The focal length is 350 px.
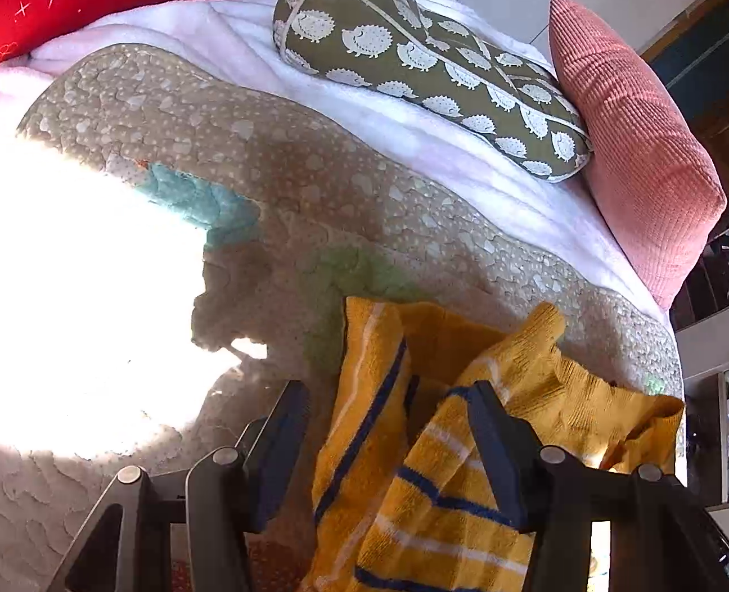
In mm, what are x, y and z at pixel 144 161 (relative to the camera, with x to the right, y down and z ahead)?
(-143, -86, 178)

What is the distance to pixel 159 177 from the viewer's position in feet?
0.593

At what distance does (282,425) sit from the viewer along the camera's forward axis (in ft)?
0.300

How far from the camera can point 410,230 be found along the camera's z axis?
0.242 m

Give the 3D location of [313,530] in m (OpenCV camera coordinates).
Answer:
(-0.028, 0.120, 0.147)

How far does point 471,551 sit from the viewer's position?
4.62 inches

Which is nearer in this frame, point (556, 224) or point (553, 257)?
point (553, 257)

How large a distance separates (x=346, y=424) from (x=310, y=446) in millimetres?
34

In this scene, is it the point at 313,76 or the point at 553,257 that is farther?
the point at 553,257

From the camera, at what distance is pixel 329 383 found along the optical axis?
0.185 m

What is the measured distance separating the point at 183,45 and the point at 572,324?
17.59 inches

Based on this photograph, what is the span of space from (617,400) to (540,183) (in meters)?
0.303

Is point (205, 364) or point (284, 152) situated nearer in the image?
point (205, 364)

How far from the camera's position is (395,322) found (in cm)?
17.1

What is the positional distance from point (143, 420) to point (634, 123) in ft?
1.540

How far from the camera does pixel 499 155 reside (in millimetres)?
368

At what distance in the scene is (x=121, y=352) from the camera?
14.3 centimetres

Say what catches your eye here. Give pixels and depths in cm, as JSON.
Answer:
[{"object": "small mustard-yellow sweater", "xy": [370, 482], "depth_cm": 13.2}, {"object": "hedgehog-print bolster", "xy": [427, 66], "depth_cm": 27.5}, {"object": "beige quilt", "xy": [280, 156], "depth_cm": 21.8}, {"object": "pink ribbed cushion", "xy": [635, 144], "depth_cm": 24.9}]
